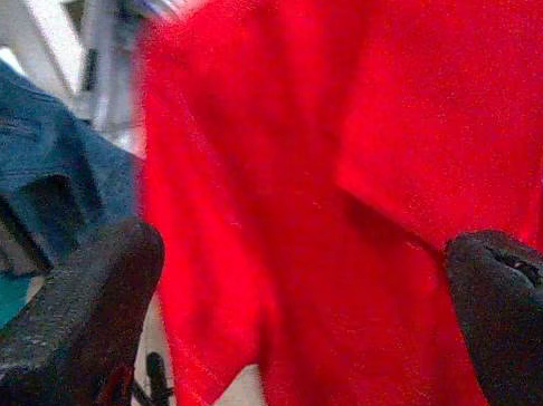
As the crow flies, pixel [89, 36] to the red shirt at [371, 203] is 584 mm.
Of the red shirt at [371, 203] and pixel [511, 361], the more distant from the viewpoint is the red shirt at [371, 203].
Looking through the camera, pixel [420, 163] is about 139 mm away.
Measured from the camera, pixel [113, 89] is 668 mm away.
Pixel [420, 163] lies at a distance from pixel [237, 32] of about 80 mm.
